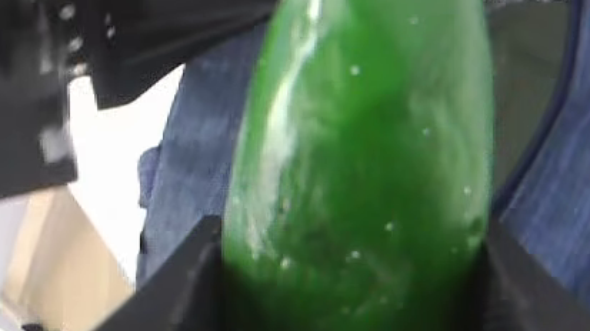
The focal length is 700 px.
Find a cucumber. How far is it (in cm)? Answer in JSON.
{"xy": [360, 190], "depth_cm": 9.3}
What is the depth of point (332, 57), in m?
0.091
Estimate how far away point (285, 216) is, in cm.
9.5
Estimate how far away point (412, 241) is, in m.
0.094
